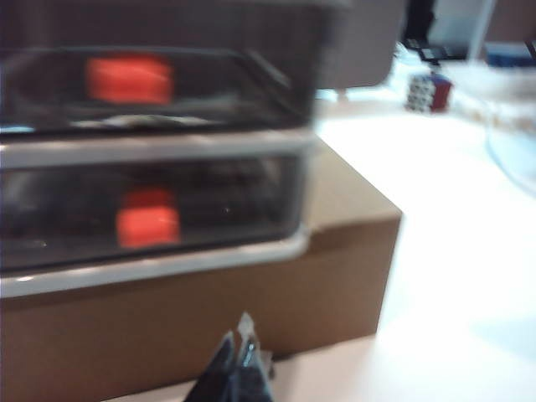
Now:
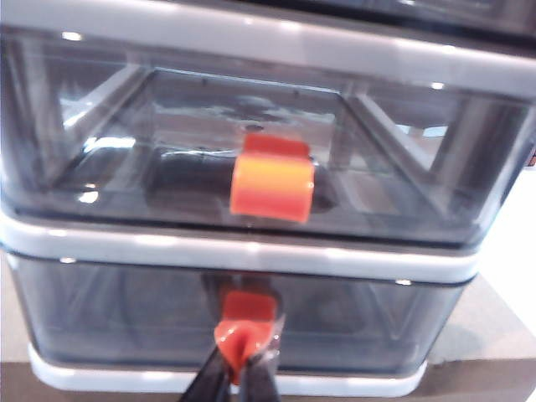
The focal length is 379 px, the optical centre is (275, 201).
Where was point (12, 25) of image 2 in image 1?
out of view
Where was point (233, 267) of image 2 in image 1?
[134, 159]
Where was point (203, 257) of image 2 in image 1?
[110, 153]
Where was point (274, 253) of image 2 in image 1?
[161, 143]
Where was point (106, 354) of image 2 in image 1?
[55, 253]
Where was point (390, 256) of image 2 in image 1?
[245, 136]
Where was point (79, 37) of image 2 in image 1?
out of view
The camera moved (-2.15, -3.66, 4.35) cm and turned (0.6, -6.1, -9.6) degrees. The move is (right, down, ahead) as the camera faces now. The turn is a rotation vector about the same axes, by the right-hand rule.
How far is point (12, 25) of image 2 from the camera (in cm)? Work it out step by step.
In image 1: out of view, so can't triangulate
Estimated depth ≈ 6.8 cm
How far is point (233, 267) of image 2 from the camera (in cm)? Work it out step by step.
In image 1: (134, 159)
Lens distortion: small
With the camera's turn undone = (134, 159) rotated by (-0.6, 6.1, 9.6) degrees = (187, 145)
Disparity in y = 145 - 267 = -122 px
Pixels from centre = 145 - 201 = -56 px
Depth = (focal length × move down - pixels from centre × move ahead) / disparity = (379 × (-3.66) - (-56) × 4.35) / (-122) = (-1387.14 - (-243.6)) / (-122) = -1143.54 / (-122) = 9.4 cm
